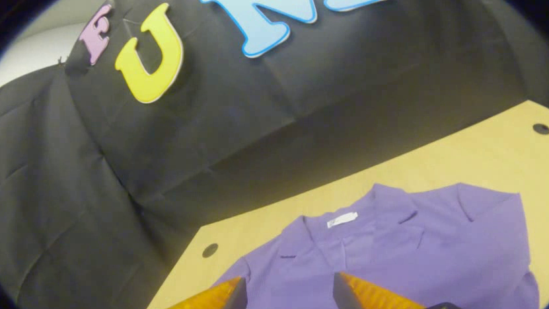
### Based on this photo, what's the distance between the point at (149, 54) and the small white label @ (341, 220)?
668 millimeters

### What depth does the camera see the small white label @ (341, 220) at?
317 millimeters

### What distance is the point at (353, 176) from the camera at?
456 millimeters

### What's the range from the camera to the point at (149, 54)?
469 millimeters

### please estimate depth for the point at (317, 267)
236 millimeters

